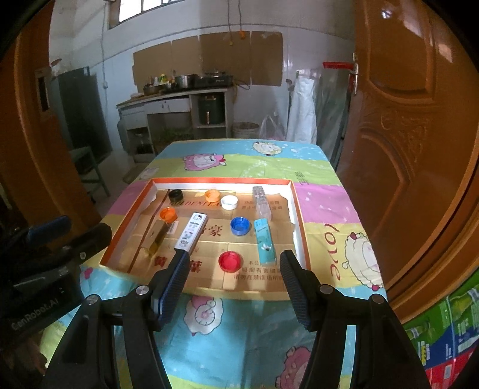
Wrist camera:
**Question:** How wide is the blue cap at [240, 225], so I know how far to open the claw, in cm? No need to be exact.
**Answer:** 3 centimeters, roughly.

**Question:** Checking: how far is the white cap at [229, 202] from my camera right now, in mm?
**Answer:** The depth is 342 millimeters.

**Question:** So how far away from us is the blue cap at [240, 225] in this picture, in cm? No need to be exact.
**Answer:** About 30 centimeters.

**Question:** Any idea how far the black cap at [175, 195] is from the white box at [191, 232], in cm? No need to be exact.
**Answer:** Just about 11 centimeters.

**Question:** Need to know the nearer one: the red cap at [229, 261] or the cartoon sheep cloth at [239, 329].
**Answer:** The cartoon sheep cloth sits closer.

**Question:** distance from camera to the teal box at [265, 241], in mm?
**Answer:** Maybe 265 millimeters.

